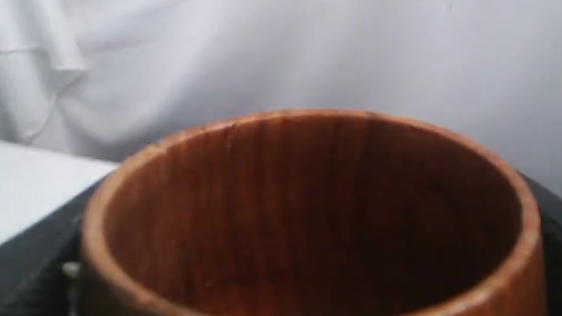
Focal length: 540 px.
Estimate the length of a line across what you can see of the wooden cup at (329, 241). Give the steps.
Real size: about 6.9 cm
Opposite edges: (83, 241), (540, 241)
Size in pixels = 540 - 83 = 457 px
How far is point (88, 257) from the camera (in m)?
0.080
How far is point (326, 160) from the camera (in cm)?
12.5
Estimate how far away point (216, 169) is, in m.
0.119
